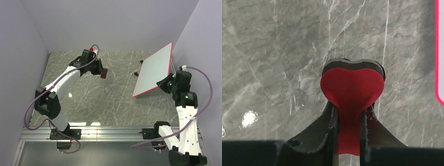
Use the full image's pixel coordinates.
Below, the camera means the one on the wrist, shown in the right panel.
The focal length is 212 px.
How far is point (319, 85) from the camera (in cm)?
32.6
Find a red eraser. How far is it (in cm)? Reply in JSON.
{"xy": [351, 84], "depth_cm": 12.4}
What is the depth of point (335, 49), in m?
0.329
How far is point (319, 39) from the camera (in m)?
0.313
